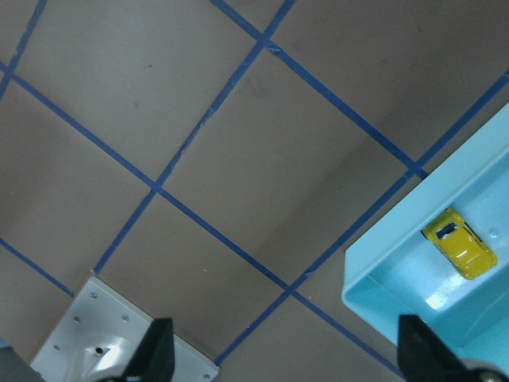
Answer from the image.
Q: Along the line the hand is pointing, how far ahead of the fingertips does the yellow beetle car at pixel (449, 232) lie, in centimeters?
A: 27.2 centimeters
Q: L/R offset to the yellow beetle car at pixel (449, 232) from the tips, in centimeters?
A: Right by 21.5 centimeters
